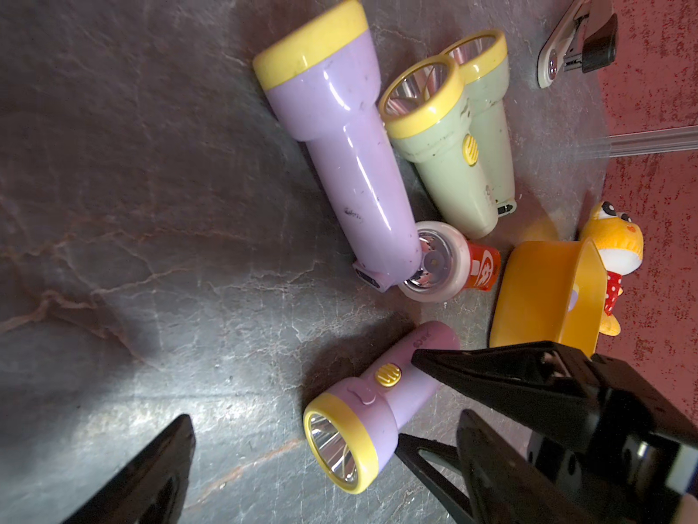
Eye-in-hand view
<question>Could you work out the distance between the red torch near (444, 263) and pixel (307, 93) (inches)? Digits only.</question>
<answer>4.6</answer>
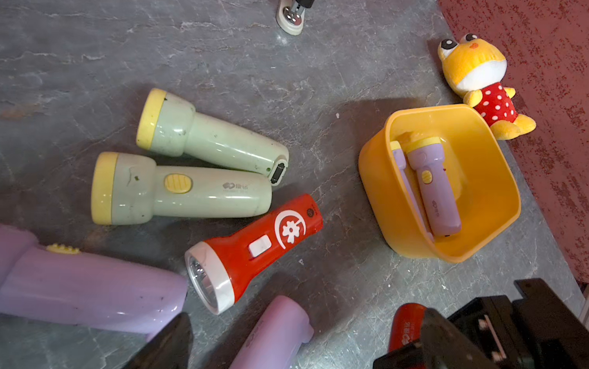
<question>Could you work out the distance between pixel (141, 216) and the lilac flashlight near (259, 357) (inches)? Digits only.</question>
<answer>4.7</answer>
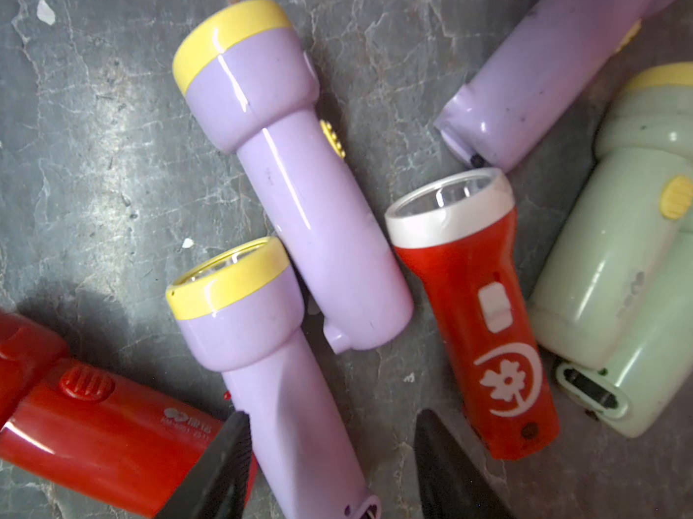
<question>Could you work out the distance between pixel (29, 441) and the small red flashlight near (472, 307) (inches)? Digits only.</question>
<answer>6.4</answer>
